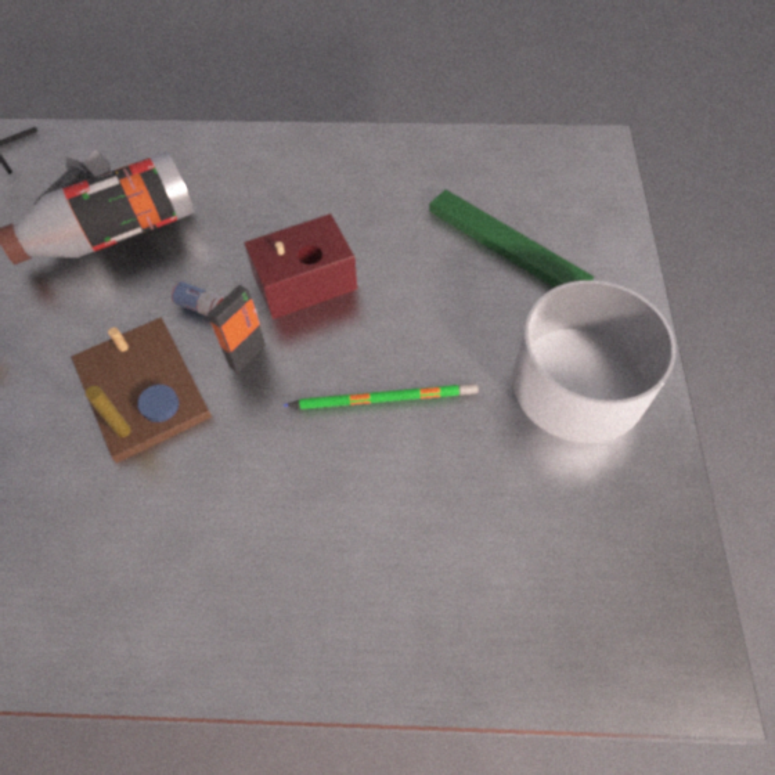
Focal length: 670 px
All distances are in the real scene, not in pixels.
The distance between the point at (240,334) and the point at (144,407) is 84 mm.
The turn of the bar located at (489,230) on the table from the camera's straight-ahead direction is 48 degrees.
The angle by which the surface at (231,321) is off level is 90 degrees.
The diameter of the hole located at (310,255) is 19 mm.
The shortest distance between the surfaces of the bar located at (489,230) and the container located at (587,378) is 27 mm.
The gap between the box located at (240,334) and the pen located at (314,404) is 47 mm.
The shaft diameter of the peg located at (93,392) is 10 mm.
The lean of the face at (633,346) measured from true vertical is 2 degrees.
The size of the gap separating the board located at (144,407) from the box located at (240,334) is 27 mm.
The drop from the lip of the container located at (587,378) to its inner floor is 55 mm.
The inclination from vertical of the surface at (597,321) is 0 degrees.
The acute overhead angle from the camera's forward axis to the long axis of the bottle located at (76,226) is 63 degrees.
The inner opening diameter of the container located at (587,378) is 93 mm.
